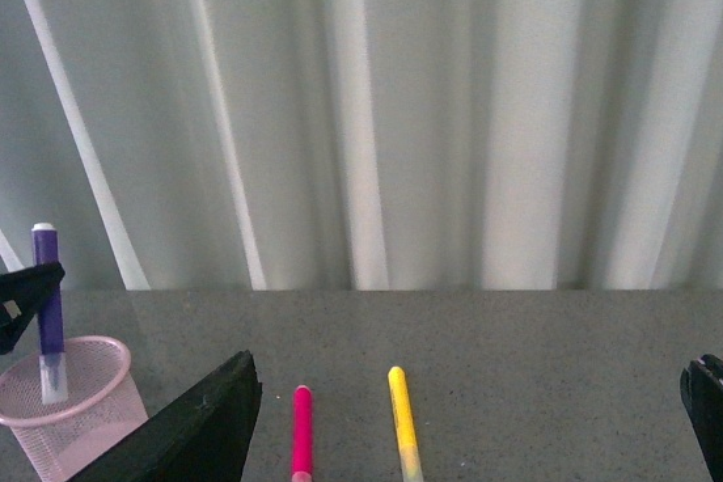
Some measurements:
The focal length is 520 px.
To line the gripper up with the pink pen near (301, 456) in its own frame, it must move 28.4 centimetres down.
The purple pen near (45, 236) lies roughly 38.0 centimetres from the fingertips.
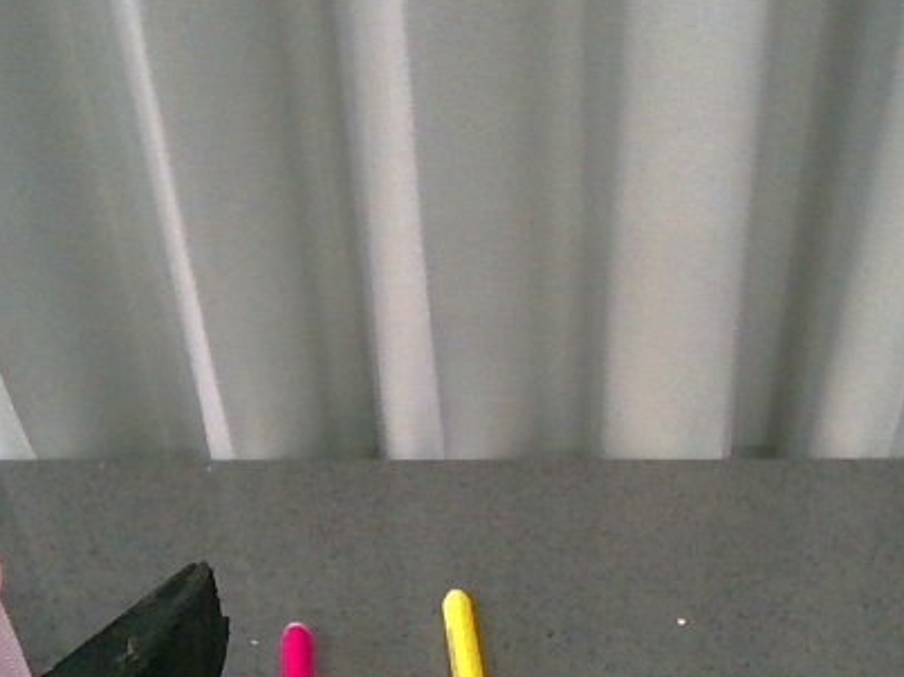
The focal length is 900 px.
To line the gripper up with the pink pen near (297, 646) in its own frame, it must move 28.6 centimetres down.
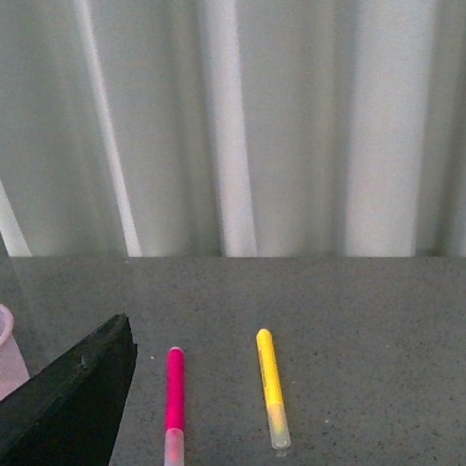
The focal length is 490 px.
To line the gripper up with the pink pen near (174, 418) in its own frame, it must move 28.4 centimetres down.
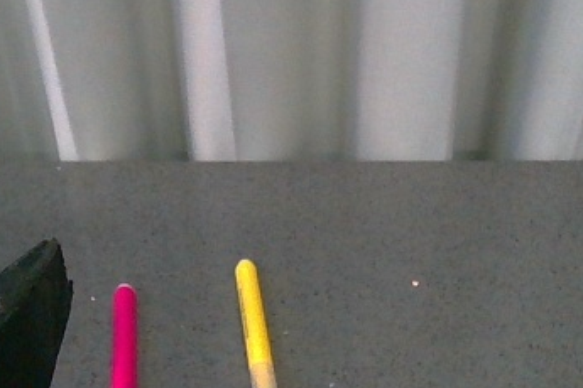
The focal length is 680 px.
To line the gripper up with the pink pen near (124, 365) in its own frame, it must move 28.3 centimetres down.
